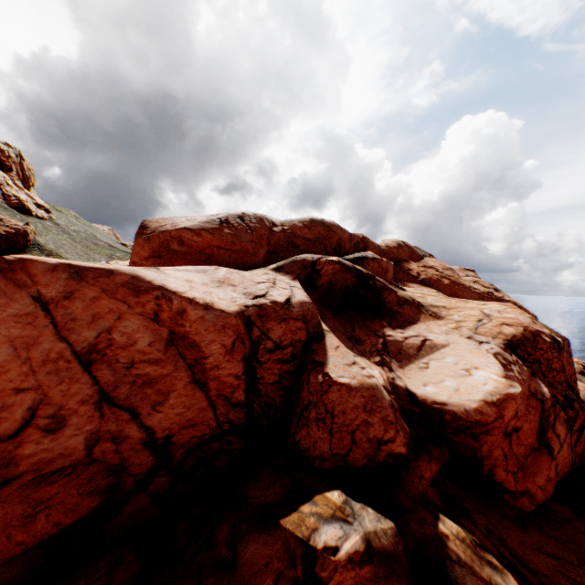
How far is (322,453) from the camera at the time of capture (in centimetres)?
1286

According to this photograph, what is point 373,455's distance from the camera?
1249 centimetres

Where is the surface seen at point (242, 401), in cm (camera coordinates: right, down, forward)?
(-249, 546, 1461)

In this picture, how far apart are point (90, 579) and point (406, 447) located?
12.2 m

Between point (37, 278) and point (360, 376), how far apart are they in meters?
14.2

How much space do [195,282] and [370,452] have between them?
12.0 metres

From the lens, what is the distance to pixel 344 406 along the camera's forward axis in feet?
43.2

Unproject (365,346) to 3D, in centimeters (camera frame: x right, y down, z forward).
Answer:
(421, 315, 1695)

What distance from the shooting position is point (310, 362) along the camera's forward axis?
15133 mm

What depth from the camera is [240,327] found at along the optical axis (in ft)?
48.5

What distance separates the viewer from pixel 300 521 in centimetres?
995

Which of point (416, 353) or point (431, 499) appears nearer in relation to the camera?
point (431, 499)

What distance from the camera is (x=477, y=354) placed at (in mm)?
16359

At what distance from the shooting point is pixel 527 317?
2120cm

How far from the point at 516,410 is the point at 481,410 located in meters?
2.25

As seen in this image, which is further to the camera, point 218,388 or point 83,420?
point 218,388

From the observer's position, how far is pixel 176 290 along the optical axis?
1396cm

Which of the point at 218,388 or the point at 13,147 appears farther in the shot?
the point at 13,147

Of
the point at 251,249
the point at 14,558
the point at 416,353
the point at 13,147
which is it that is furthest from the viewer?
the point at 13,147

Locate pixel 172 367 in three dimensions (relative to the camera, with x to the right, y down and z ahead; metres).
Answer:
(-5.52, 3.46, 13.44)

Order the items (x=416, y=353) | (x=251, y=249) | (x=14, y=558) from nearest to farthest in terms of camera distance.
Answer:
(x=14, y=558)
(x=416, y=353)
(x=251, y=249)

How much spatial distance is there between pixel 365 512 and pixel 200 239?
19832 millimetres

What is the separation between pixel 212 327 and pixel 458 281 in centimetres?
2990
